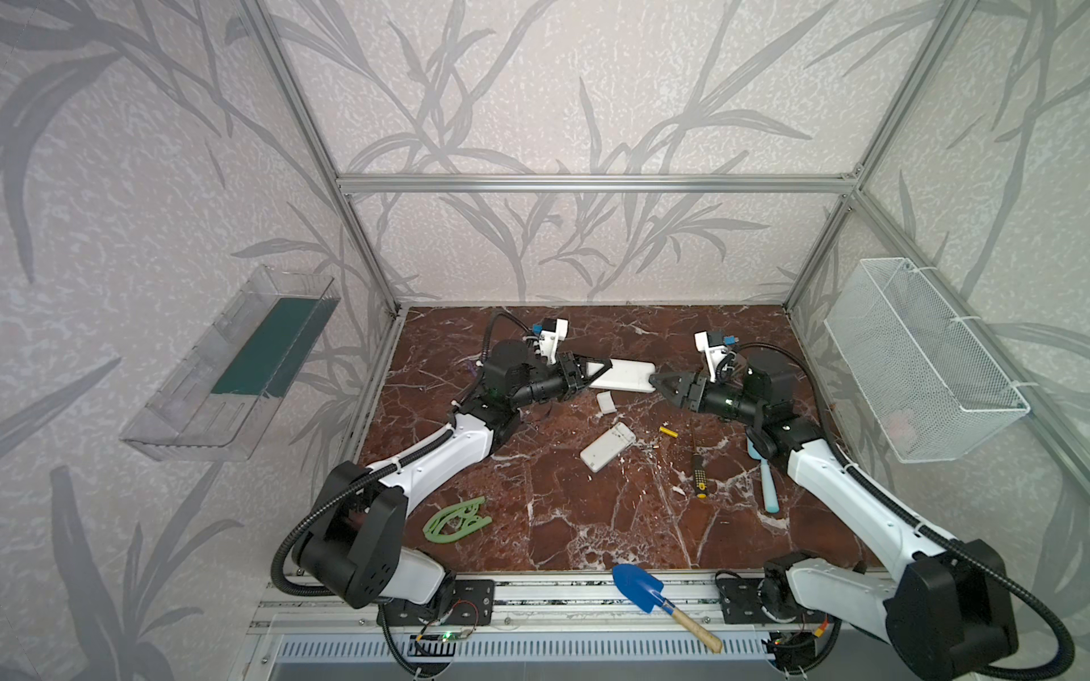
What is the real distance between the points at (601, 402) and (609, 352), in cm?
16.5
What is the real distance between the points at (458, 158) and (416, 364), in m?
0.530
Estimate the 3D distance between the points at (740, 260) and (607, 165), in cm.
48.1
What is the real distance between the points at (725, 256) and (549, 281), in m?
0.506
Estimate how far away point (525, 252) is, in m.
1.155
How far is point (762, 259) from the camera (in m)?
1.178
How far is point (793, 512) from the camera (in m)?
0.871
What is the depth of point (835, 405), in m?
1.085
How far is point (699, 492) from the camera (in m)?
0.873
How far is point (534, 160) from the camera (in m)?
0.956
